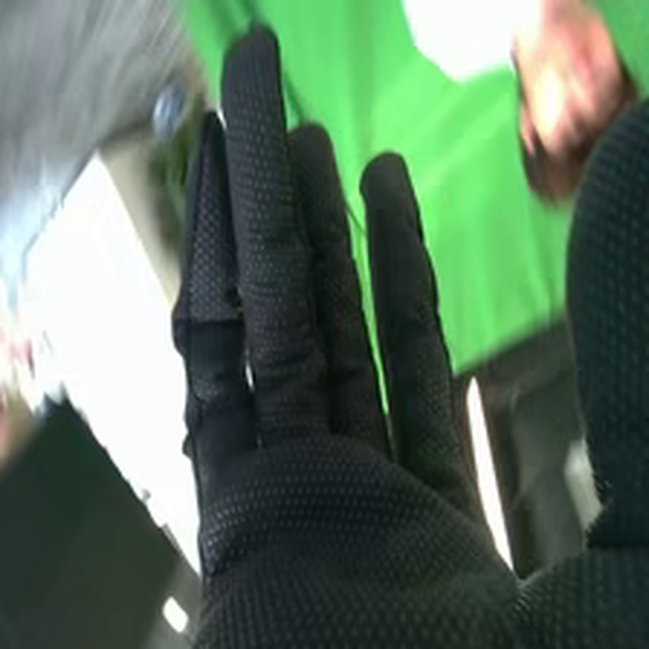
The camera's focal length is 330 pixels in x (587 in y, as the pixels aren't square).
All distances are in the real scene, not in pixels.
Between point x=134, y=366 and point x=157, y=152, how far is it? ~0.68 m
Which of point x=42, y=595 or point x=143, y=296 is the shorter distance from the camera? point x=42, y=595
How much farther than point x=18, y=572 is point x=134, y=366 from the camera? ~1.28 m
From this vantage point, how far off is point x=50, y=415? ~0.59 m
